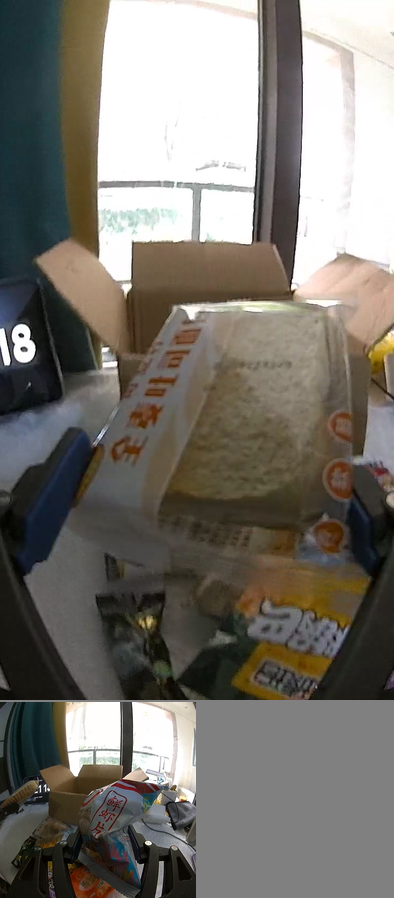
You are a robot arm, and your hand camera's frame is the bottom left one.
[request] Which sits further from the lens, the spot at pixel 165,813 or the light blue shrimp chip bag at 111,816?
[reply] the spot at pixel 165,813
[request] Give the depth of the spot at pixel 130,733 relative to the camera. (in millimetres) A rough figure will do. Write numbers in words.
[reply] four hundred twenty-nine millimetres
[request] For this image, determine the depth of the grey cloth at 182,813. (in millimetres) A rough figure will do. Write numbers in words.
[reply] two hundred eighty-five millimetres
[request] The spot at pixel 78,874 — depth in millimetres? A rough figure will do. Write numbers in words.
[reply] one hundred sixty-six millimetres
